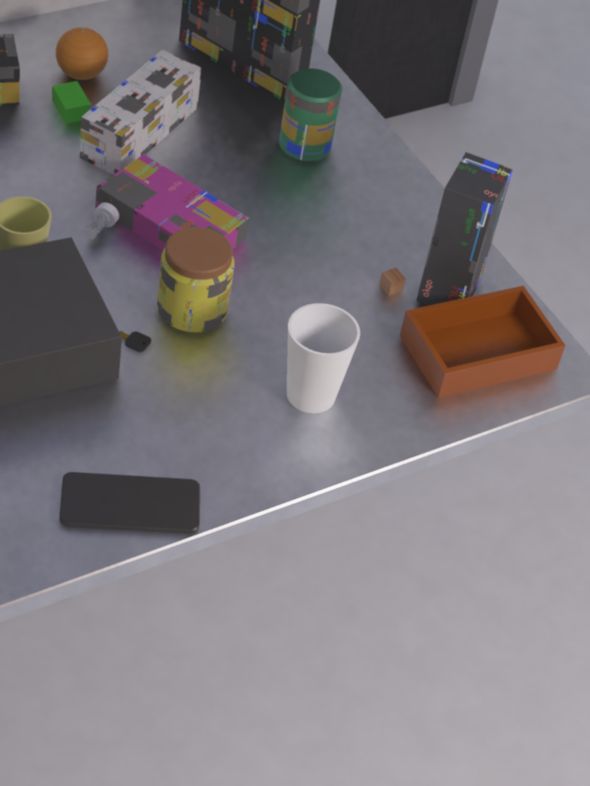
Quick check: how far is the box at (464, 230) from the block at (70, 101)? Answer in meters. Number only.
0.61
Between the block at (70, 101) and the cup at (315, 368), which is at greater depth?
block
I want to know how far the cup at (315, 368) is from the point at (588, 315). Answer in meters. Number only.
1.38
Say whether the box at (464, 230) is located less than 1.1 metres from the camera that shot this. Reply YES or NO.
NO.
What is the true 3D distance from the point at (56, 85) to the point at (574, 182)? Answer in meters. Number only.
1.47
